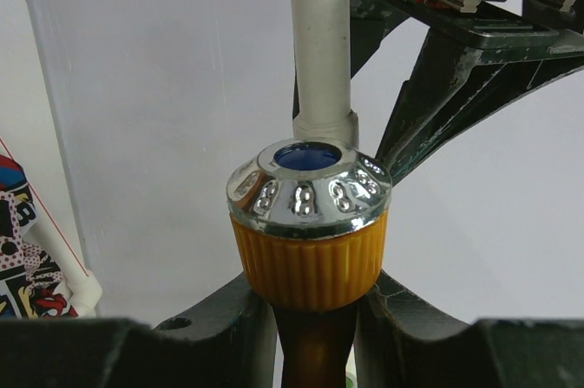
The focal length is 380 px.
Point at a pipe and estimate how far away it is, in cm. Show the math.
Pixel: (326, 119)
Opposite edges: (296, 74), (350, 73)
Span in the image = √((350 - 296)² + (74 - 73)²) = 54 px
Real span ≈ 2.2 cm
Depth = focal length · real span / span in the image = 380 · 2.2 / 54 = 15.5 cm
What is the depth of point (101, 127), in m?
0.540
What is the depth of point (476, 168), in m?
0.555
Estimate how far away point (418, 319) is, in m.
0.076
